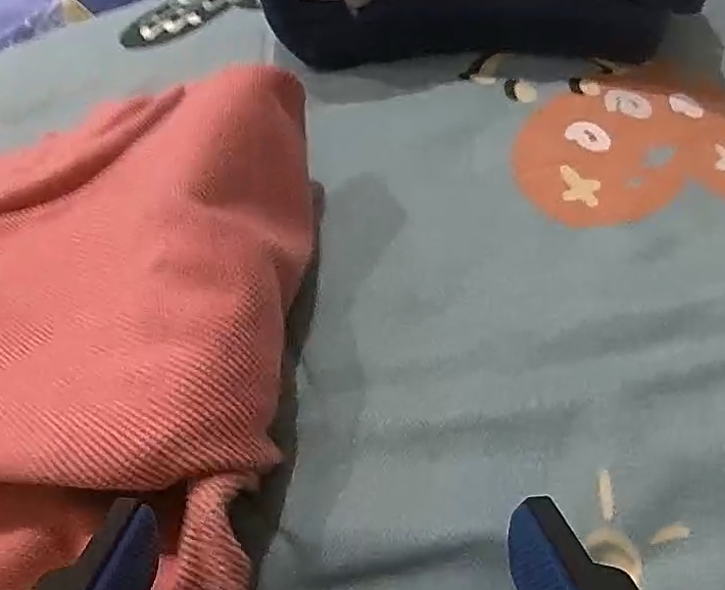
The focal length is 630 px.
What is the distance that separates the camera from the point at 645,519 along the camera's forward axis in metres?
0.132

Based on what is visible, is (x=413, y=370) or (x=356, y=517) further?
(x=413, y=370)

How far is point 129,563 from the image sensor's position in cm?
9.3

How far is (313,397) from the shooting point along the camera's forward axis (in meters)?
0.169

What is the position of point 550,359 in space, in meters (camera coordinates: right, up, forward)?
(0.051, -0.017, 0.165)

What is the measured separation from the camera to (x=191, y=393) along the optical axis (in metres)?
0.139

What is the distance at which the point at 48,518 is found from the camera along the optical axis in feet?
0.466

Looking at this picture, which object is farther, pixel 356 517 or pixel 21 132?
pixel 21 132

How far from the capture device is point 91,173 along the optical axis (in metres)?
0.243

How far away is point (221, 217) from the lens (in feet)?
0.569

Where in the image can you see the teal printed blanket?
[689,404]

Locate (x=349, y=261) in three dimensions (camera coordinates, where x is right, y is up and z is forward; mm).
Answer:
(-4, 11, 199)

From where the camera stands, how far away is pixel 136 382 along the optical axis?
14.2cm

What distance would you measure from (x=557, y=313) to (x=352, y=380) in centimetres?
6.1

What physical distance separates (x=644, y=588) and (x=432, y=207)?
5.35 inches

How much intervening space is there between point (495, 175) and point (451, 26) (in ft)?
0.298

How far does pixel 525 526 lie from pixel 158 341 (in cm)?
9.6
